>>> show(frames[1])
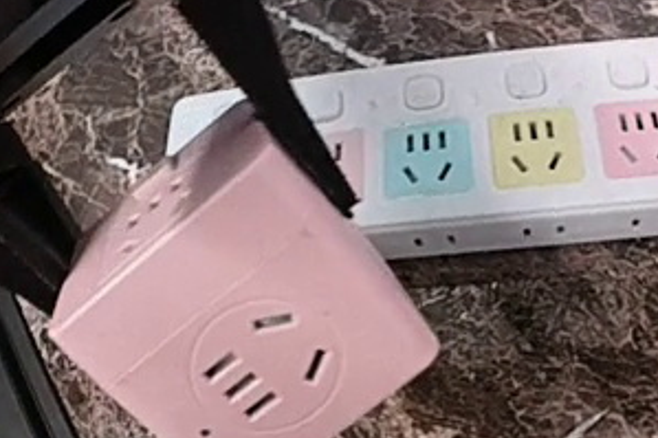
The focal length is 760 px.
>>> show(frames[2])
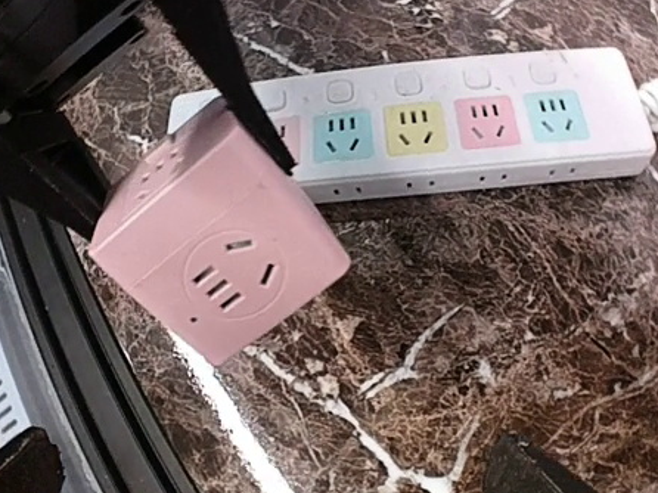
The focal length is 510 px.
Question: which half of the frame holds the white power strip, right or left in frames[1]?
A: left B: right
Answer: B

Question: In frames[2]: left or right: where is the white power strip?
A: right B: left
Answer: A

